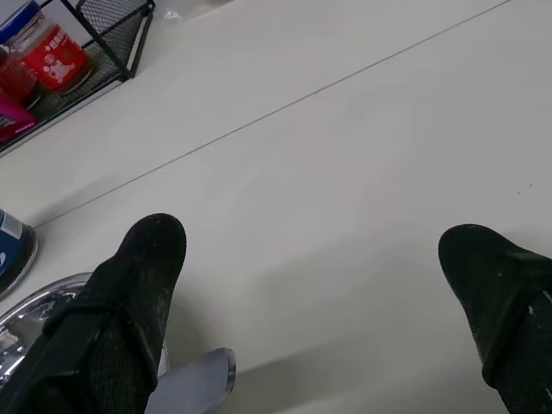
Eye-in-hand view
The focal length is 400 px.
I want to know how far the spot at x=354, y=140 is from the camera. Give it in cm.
17.7 centimeters

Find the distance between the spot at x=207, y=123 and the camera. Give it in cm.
25.1 centimeters

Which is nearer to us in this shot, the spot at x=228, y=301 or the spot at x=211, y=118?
The spot at x=228, y=301

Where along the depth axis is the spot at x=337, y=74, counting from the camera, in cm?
21.6 centimeters

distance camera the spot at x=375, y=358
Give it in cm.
11.2 centimeters

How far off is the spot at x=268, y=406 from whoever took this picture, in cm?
11.7 centimeters

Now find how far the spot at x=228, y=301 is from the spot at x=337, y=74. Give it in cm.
13.7 centimeters

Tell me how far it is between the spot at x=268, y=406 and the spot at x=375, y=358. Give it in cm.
3.5 centimeters

